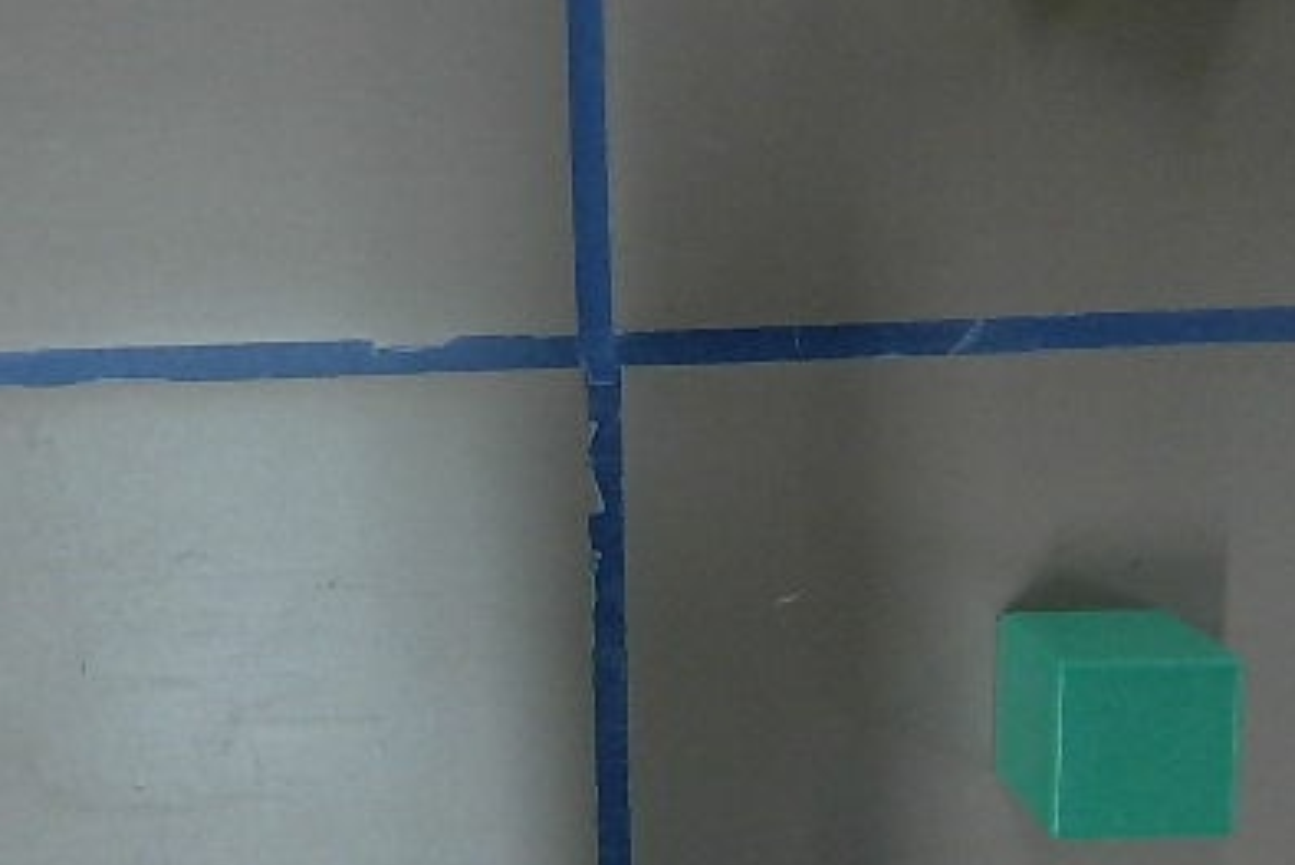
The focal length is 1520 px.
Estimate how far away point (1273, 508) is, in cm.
43.7
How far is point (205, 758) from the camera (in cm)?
44.7
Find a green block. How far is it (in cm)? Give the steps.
Location: (1119, 698)
Edge pixels: (997, 725), (1240, 725)
Apparent size = 1240 − 997 = 243 px
Physical size ≈ 6.6 cm
Depth = focal length × physical size / apparent size = 1520 × 6.6 / 243 = 41.3 cm
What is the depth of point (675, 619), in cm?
44.1
